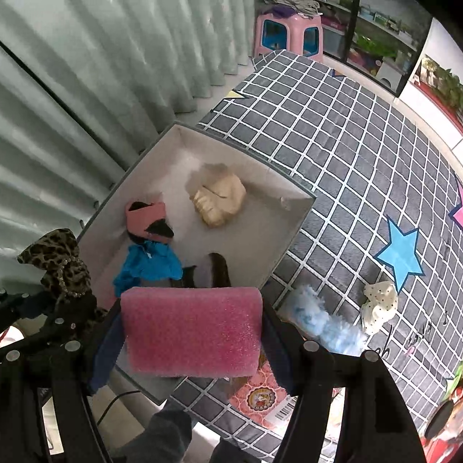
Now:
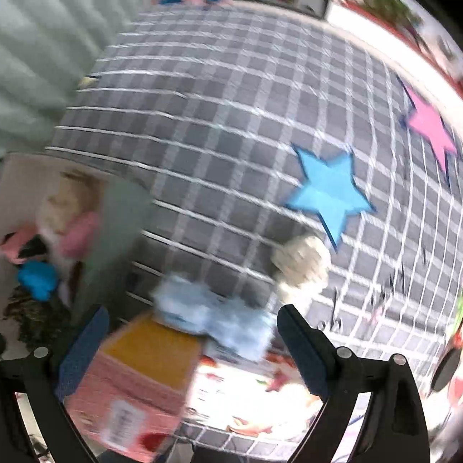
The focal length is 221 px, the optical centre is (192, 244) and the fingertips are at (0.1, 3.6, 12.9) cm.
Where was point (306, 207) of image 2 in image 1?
[387, 262]
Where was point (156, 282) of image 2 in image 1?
[281, 290]
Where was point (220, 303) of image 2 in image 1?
[331, 316]
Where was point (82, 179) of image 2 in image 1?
[242, 182]
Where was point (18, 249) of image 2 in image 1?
[150, 222]
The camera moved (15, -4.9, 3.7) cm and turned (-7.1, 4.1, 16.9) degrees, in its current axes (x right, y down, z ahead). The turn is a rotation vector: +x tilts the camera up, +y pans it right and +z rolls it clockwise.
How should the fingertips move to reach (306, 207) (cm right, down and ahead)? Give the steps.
Match in image 1: (387, 262)
Lens distortion: too large to triangulate
Depth by eye ~ 22.5 cm
Right of the camera ~ 13.0 cm
Down from the camera ~ -4.1 cm
From the fingertips = (right, down, depth) - fingertips = (13.0, -4.1, 22.5) - (0.1, 3.6, 12.9) = (12.9, -7.7, 9.6) cm
Between the fingers? no
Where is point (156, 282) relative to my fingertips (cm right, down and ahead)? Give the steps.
Match in image 1: (281, 290)
Lens distortion: too large to triangulate
Depth by eye ~ 25.2 cm
Right of the camera = (x - centre x) * depth / focal length = (156 - 192) * 25.2 / 221 = -4.1 cm
Down from the camera = (y - centre y) * depth / focal length = (282 - 244) * 25.2 / 221 = 4.3 cm
From the fingertips = (right, down, depth) - fingertips = (-4.1, 4.3, 25.2) - (0.1, 3.6, 12.9) = (-4.2, 0.7, 12.3) cm
Between the fingers? no
